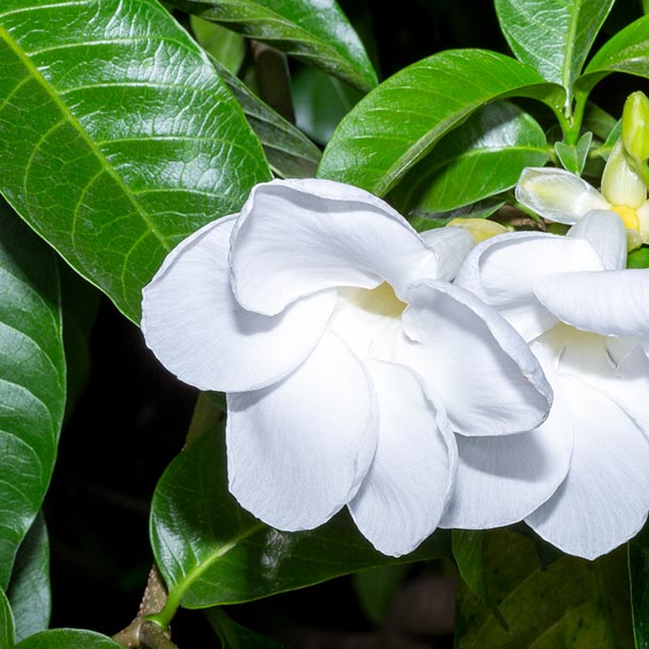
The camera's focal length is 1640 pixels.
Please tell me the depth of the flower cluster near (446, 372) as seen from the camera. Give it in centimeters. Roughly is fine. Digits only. 30
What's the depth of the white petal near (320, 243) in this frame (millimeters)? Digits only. 300
